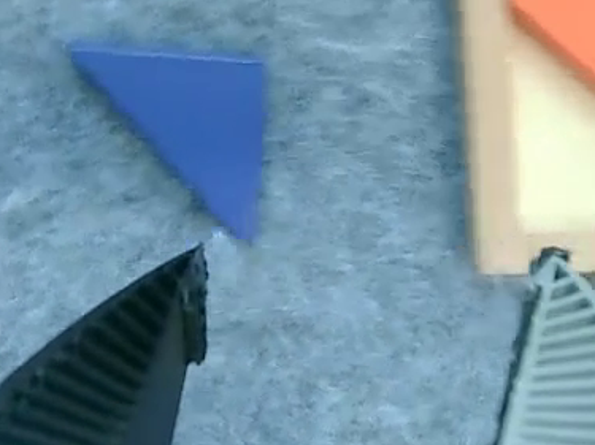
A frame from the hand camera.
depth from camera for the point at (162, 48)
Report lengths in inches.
6.5 in

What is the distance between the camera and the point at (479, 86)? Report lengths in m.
0.162 m

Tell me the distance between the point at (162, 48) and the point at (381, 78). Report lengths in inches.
2.1 in

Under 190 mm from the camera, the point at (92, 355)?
Yep

